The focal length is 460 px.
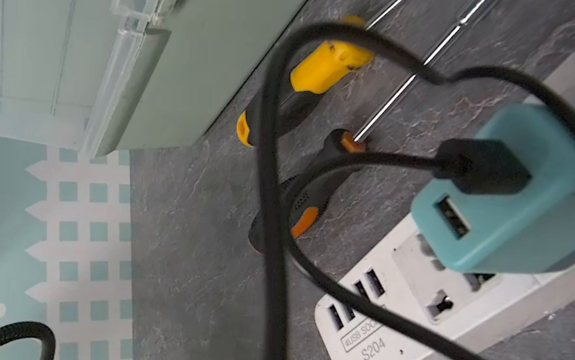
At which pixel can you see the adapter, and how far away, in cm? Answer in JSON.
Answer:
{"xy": [537, 192], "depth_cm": 13.2}

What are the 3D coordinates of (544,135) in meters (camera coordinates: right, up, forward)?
(0.056, 0.008, 0.134)

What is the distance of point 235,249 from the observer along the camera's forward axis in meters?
0.395

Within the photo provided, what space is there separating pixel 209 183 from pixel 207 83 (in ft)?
0.348

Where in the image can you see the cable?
(270, 270)

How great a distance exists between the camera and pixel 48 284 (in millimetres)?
629

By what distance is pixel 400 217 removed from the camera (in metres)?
0.264

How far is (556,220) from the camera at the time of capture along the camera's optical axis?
0.138m

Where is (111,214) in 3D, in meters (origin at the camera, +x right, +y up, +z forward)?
(-0.286, -0.050, 0.708)

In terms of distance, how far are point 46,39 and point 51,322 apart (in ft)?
1.594

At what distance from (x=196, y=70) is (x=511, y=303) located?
0.242 meters

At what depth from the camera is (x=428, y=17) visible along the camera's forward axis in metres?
0.261

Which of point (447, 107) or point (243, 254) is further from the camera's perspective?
point (243, 254)

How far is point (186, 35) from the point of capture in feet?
0.996

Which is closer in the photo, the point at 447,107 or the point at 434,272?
the point at 434,272

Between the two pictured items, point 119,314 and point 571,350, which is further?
point 119,314

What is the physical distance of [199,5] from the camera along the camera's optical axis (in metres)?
0.285

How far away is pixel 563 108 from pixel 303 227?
0.173m

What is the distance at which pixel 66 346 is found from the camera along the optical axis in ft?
2.062
